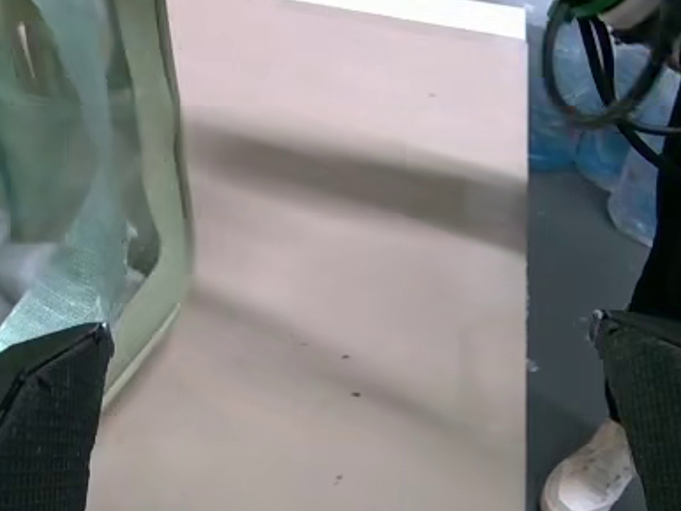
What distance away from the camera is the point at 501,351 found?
0.29 m

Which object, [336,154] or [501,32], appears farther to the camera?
[501,32]

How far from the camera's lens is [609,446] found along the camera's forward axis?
3.358 ft

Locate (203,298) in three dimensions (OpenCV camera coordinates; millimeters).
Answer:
(-59, 19, 299)

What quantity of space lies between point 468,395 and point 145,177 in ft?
0.48

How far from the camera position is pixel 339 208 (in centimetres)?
36.9

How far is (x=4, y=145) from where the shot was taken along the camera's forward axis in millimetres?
201

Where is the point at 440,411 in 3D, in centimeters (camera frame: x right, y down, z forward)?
(3.8, 5.9, 26.1)

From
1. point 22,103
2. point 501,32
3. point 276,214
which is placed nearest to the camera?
point 22,103

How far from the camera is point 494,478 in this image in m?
0.24

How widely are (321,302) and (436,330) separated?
5.1cm

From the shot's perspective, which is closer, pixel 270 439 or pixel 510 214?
pixel 270 439

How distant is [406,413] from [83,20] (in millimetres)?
170

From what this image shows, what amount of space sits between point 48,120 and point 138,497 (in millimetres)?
120

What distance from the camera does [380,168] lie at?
1.341ft

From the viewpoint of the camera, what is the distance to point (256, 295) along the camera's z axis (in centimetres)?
30.6

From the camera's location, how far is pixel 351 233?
352 millimetres

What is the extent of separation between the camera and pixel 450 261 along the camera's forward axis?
13.43 inches

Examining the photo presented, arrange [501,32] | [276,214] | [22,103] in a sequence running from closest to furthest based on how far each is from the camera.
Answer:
[22,103] → [276,214] → [501,32]

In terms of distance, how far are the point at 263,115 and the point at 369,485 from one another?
279 millimetres

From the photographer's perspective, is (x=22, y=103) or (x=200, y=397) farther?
(x=200, y=397)

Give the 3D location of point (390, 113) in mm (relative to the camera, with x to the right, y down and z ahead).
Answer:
(33, -93, 470)

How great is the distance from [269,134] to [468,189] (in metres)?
0.12
